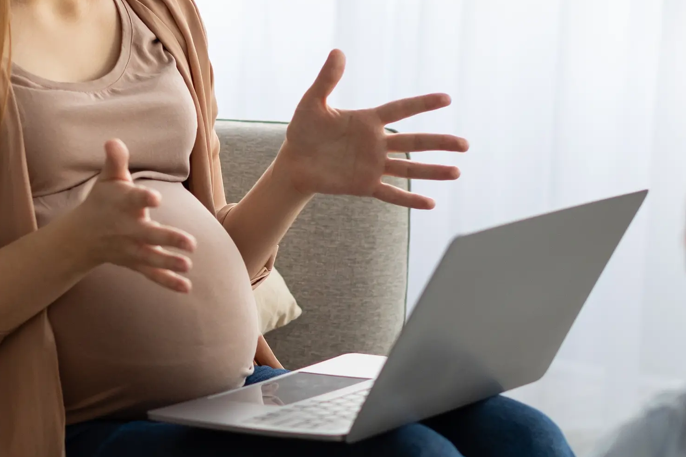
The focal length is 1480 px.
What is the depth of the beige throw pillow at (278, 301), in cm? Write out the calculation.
Opposite edges: (259, 282), (285, 325)
Physical size ≈ 6.0 cm
Apparent size = √((285 - 259)² + (325 - 282)²) = 50 px
Depth = focal length × physical size / apparent size = 1480 × 6.0 / 50 = 177.6 cm
